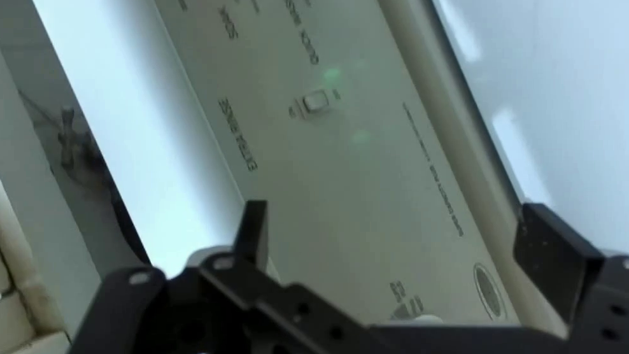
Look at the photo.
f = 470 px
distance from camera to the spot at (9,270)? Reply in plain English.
The z-distance from the camera to the spot at (9,270) is 15.9 in.
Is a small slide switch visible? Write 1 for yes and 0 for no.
1
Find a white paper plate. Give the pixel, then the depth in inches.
This photo doesn't show any white paper plate.
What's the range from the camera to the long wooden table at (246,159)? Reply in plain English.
I can't answer that: there isn't a long wooden table in the photo.
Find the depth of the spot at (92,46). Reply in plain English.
The distance between the camera and the spot at (92,46) comes out to 9.9 in.
